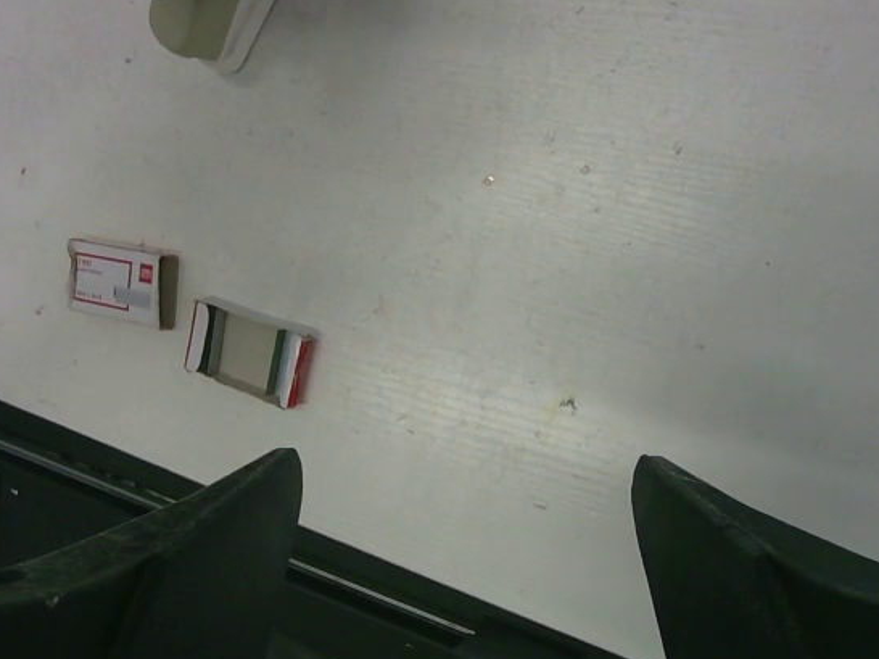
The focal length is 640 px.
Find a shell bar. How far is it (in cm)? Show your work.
Pixel: (210, 23)
Opposite edges: (155, 37), (256, 37)
Span in the image = 256 - 155 = 101 px
Real span ~ 4.6 cm
Distance from the camera = focal length * real span / span in the image = 640 * 4.6 / 101 = 29.1 cm
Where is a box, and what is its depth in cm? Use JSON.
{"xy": [116, 281], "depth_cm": 33.9}
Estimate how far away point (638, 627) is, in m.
0.287
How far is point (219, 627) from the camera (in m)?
0.100
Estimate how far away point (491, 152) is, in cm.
27.9
